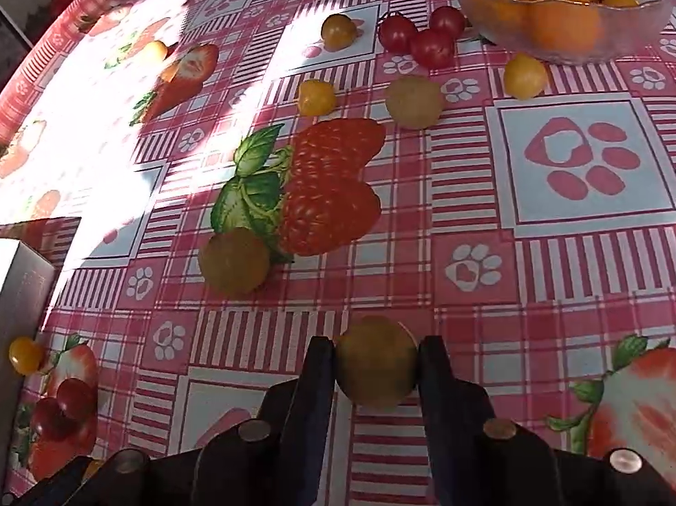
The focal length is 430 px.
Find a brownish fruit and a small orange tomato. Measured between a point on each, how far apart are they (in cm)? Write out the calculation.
Brownish fruit: at (378, 353), depth: about 10.9 cm
Small orange tomato: at (26, 353), depth: about 16.8 cm
Difference in the image plane: about 19.3 cm
Depth difference = 16.8 - 10.9 = 5.9 cm
Total distance = sqrt(difference in the image plane^2 + depth difference^2) = sqrt(19.3^2 + 5.9^2) = 20.2 cm
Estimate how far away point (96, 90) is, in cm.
33.8
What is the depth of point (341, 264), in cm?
15.8
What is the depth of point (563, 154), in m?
0.15
